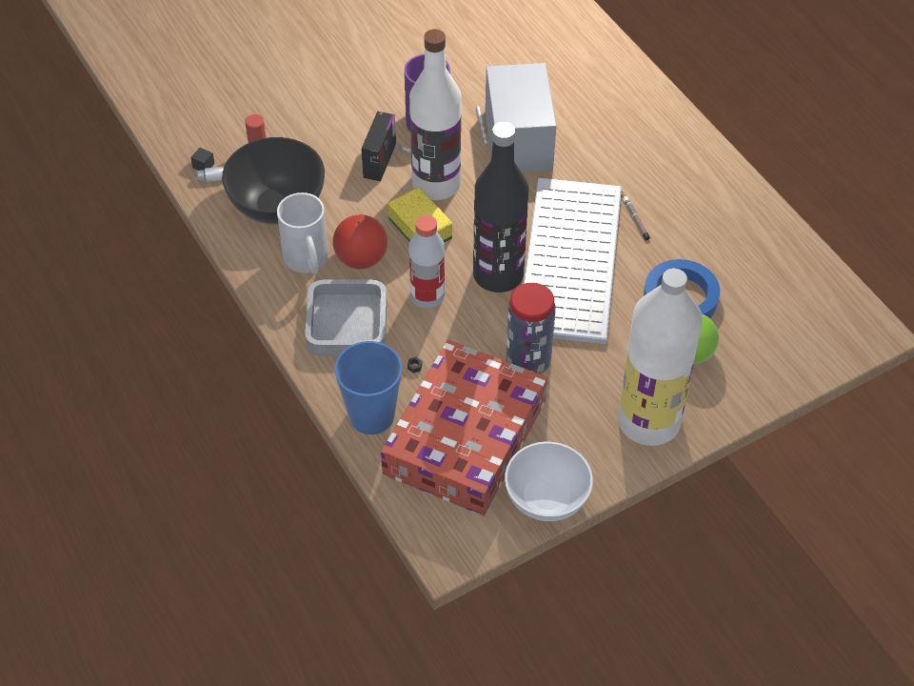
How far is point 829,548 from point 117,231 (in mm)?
1655

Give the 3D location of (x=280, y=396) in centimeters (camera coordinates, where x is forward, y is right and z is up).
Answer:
(319.6, -35.8, -10.9)

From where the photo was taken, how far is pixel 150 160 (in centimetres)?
248.8

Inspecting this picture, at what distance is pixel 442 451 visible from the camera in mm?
2091

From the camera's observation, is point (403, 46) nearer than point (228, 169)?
No

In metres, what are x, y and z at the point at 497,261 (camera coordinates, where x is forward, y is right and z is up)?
(2.272, 0.058, 0.117)

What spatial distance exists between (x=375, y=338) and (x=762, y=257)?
59.8 cm

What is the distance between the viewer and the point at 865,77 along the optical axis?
3757 millimetres

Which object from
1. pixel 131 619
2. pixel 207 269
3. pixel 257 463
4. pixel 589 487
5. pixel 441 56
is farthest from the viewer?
pixel 207 269

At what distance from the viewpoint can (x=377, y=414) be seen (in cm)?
213.0

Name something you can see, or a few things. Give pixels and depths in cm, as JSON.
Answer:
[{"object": "bottle", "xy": [500, 216], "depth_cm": 219.5}, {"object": "pencil", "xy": [635, 216], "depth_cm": 240.8}]

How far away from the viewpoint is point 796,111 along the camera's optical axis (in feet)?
12.099

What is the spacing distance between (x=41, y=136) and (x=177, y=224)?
434 millimetres

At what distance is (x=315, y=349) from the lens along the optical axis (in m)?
2.246

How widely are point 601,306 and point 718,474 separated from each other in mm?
905

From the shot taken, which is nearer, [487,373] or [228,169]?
[487,373]

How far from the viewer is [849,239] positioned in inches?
135.92

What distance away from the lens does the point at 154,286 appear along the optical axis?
132.59 inches
